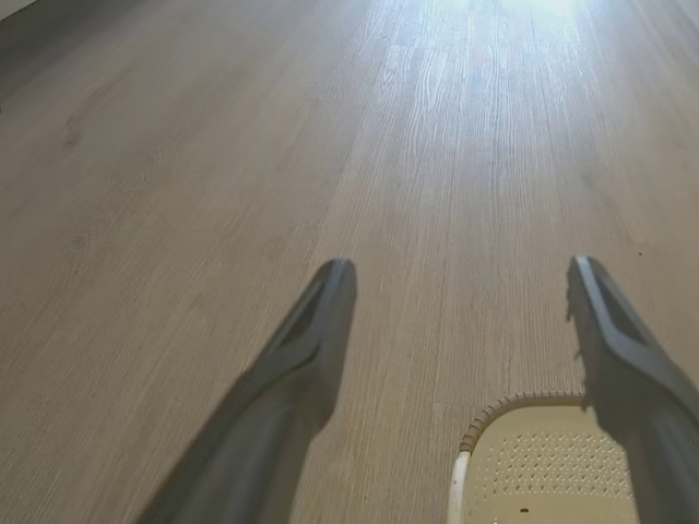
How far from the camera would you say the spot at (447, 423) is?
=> Its depth is about 59 cm.
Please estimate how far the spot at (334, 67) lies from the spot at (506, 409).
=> Estimated: 92 cm.
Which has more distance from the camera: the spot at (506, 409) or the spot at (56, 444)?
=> Looks like the spot at (56, 444).
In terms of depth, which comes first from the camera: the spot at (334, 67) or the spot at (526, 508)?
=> The spot at (526, 508) is nearer the lens.
